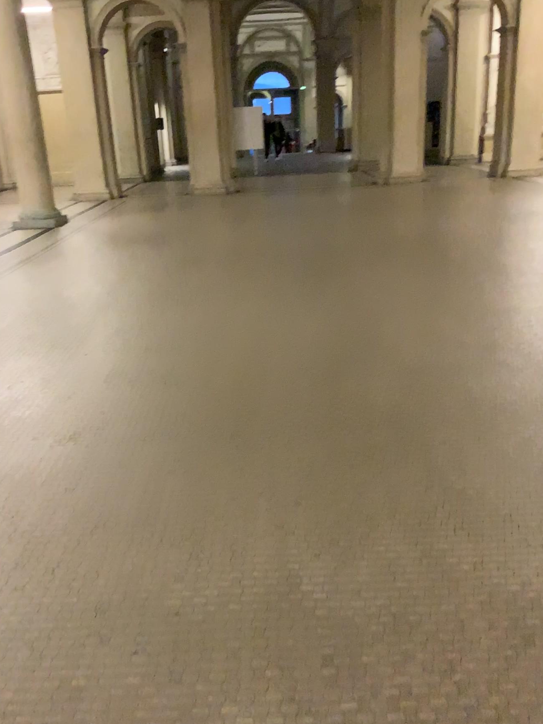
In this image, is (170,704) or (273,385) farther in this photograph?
(273,385)

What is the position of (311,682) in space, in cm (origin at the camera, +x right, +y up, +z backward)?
(11, -89, -185)

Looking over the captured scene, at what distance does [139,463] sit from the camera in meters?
3.10

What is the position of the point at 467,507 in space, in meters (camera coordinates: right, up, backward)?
(0.77, -0.58, -2.64)

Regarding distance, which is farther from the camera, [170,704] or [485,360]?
[485,360]

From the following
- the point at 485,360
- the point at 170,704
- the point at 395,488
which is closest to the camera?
the point at 170,704

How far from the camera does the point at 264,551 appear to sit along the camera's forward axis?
2421 mm

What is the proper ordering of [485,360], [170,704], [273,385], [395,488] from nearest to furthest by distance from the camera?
[170,704], [395,488], [273,385], [485,360]

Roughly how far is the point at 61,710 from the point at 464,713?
3.50 ft

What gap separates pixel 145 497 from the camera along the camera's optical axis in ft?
9.20

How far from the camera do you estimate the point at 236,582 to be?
226cm

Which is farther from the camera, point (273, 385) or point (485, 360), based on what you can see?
point (485, 360)

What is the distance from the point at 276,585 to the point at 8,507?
1.26 metres

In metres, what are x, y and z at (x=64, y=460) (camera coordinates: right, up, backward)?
(-0.99, -0.47, -3.16)

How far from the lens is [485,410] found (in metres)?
3.51

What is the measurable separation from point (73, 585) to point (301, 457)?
47.3 inches

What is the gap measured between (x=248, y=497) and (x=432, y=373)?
1742 mm

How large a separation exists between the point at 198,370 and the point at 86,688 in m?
2.52

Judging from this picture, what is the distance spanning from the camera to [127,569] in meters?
2.35

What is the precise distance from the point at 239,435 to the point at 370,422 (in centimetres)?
68

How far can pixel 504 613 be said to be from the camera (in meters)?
2.08

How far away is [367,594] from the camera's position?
2186mm

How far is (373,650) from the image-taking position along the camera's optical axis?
1.95m
